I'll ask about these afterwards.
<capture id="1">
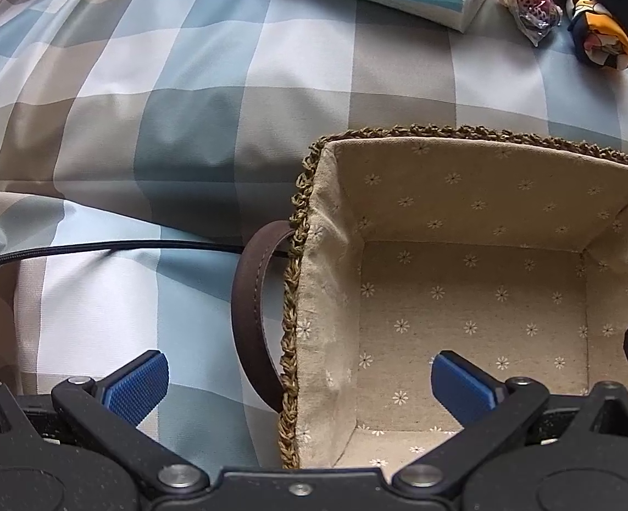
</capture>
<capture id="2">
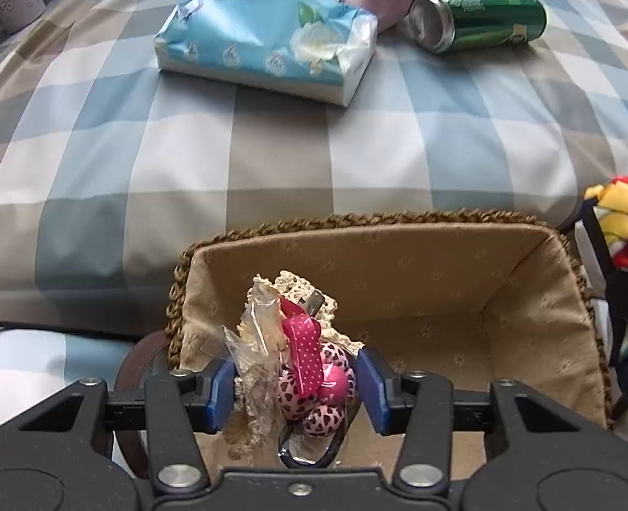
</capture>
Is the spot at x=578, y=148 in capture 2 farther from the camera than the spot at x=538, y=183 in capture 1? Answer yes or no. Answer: yes
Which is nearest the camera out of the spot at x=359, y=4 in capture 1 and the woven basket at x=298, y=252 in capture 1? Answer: the woven basket at x=298, y=252 in capture 1
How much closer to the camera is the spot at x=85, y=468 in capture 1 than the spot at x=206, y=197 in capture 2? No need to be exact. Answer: 180 millimetres
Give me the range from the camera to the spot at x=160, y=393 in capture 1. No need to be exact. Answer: 120 millimetres
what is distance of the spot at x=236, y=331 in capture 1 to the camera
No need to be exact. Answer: 149 millimetres
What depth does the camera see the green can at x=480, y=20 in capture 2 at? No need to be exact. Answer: 277 millimetres
